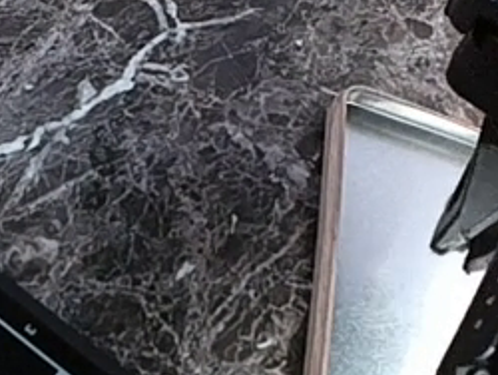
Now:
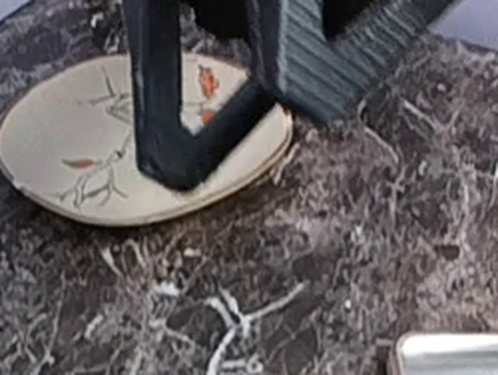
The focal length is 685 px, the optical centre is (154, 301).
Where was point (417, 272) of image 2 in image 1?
[382, 36]
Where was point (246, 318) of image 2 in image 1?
[182, 25]
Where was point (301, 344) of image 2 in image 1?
[237, 66]
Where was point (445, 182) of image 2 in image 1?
out of view
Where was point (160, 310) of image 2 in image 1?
out of view
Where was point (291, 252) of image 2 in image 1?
out of view
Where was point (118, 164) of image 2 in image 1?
out of view
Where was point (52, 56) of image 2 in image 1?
out of view
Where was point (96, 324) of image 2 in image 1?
out of view
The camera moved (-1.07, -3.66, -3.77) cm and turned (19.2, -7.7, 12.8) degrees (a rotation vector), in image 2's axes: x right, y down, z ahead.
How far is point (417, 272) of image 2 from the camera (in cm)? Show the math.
Match in image 1: (382, 36)
Lens distortion: too large to triangulate
Depth by eye ≈ 37.5 cm
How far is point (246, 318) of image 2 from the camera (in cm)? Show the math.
Match in image 1: (182, 25)
Lens distortion: too large to triangulate
Depth by eye ≈ 36.5 cm
